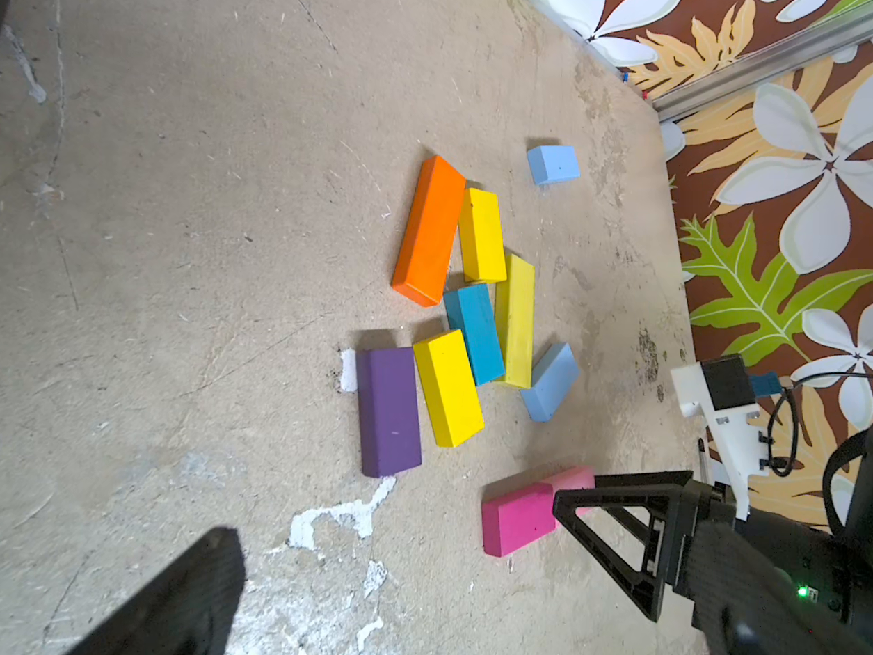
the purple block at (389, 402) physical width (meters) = 0.031
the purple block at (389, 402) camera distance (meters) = 0.244
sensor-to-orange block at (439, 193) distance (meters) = 0.300
